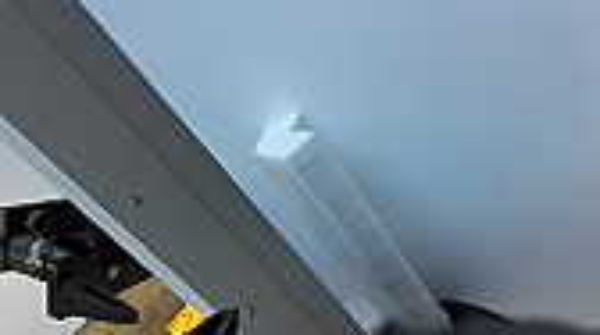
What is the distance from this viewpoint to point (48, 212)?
11.03 inches

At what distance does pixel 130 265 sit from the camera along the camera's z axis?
0.295m

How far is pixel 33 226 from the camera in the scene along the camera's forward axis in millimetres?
270

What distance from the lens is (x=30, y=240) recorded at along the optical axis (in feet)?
0.895

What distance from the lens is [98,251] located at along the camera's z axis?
0.924 feet

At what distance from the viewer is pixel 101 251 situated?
0.923 ft
